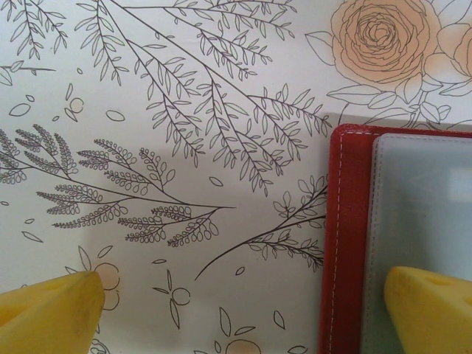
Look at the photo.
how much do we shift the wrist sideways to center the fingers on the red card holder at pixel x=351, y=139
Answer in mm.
right by 36
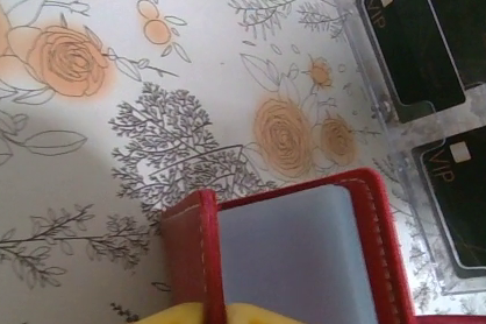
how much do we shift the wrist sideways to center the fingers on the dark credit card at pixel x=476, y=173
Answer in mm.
right by 153
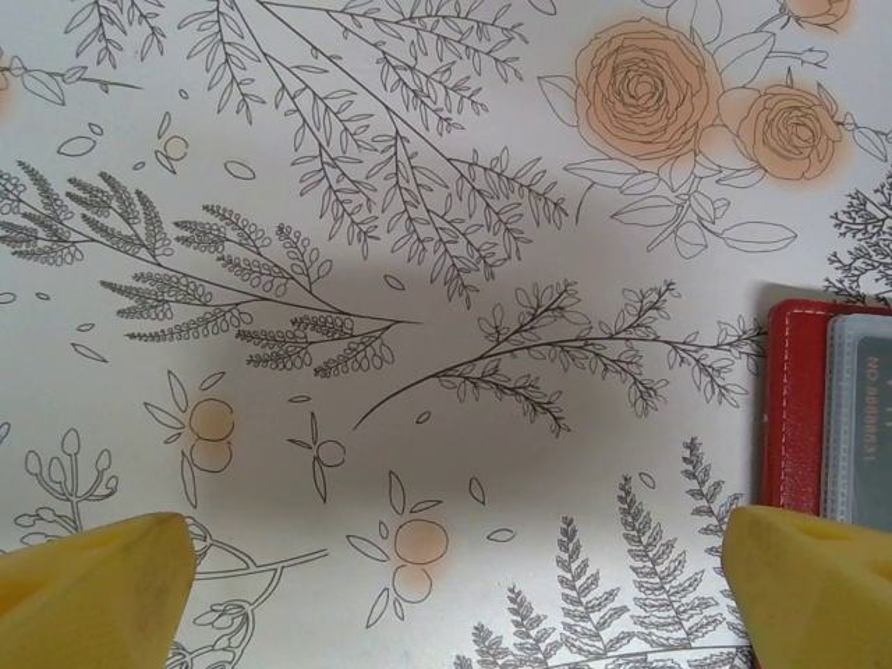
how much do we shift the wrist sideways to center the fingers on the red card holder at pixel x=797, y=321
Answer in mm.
right by 84
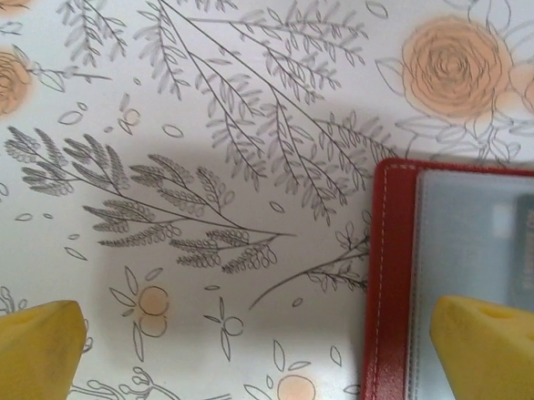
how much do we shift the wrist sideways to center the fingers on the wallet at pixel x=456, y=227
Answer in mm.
right by 68
